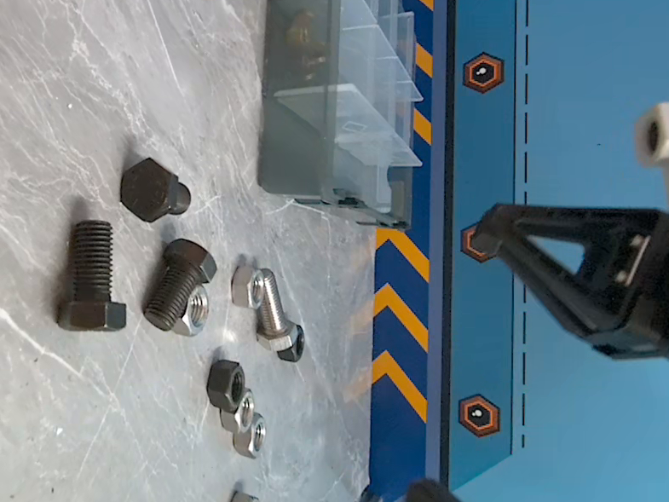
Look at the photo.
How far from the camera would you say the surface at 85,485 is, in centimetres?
23.2
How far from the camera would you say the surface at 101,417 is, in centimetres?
23.9
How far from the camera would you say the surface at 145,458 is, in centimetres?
27.6
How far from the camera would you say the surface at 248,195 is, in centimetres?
38.0
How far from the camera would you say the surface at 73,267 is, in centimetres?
21.3
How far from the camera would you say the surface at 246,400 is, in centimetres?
37.2
